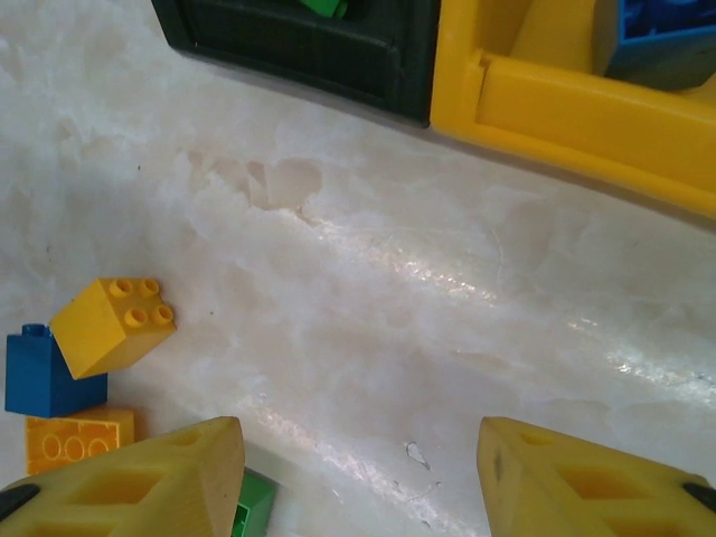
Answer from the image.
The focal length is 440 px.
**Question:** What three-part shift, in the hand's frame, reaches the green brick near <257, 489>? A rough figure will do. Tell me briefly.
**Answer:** Estimate: 2 inches left, 4 inches down and 2 inches forward.

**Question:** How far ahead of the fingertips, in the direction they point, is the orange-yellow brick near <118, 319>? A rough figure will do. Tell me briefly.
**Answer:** Estimated 4 inches.

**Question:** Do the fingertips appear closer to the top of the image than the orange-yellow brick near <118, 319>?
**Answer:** No.

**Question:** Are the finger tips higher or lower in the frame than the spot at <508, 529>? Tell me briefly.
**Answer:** The finger tips are higher in the frame.

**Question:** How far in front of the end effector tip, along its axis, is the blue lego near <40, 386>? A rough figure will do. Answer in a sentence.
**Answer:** I'd say 4 inches.

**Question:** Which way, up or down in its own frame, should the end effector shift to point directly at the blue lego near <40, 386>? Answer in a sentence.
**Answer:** In the gripper's frame, pointing straight at the blue lego near <40, 386> requires the gripper to move down.

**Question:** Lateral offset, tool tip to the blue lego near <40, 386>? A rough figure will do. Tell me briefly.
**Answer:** About 6 inches left, I think.

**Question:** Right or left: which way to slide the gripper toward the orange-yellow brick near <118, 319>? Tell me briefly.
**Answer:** Easy: left.

